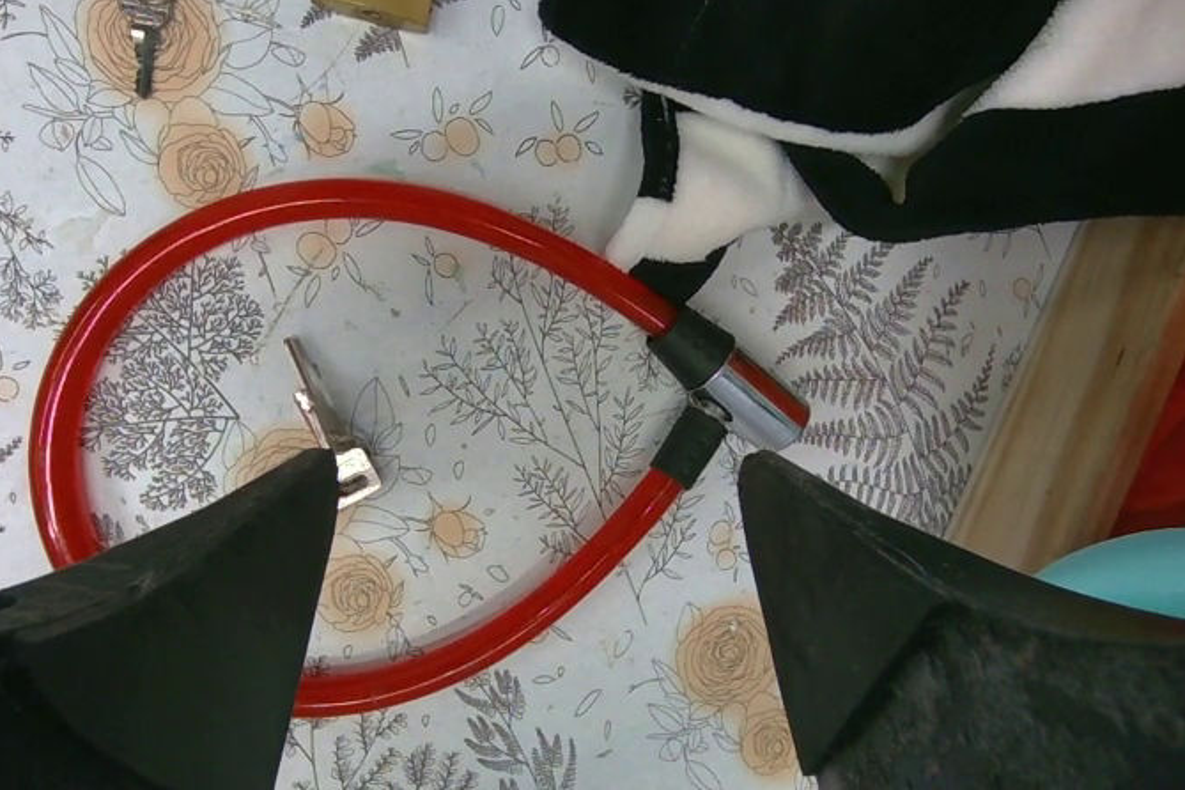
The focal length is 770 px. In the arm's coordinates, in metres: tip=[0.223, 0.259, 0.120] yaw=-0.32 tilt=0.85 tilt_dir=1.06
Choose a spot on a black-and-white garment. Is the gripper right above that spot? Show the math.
Black-and-white garment: at (918, 89)
Going straight down, the gripper lands at: (469, 413)
Gap right in the image ≈ 0.118 m
Gap up in the image ≈ 0.095 m
Image right, in the arm's axes = (cos(yaw), sin(yaw)) = (cos(-0.32), sin(-0.32)) = (0.949, -0.315)
Image up, in the arm's axes = (-sin(yaw), cos(yaw)) = (0.315, 0.949)
Move = gap right × image right + gap up × image up = 0.118 × (0.949, -0.315) + 0.095 × (0.315, 0.949) = (0.142, 0.053) m
New position = tip + move = (0.223, 0.259) + (0.142, 0.053) = (0.365, 0.312) m
Distance to move = √(0.142² + 0.053²) = 0.152 m
Lined up (within 0.02 m)? 0.152 ≥ 0.02, so no
